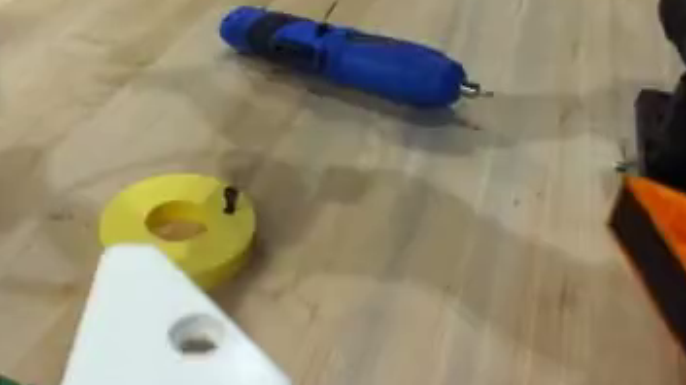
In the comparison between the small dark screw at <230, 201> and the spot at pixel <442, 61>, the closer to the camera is the small dark screw at <230, 201>.
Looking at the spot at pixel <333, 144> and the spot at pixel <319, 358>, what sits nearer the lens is the spot at pixel <319, 358>.
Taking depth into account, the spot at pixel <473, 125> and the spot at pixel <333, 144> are 11.0 cm apart.
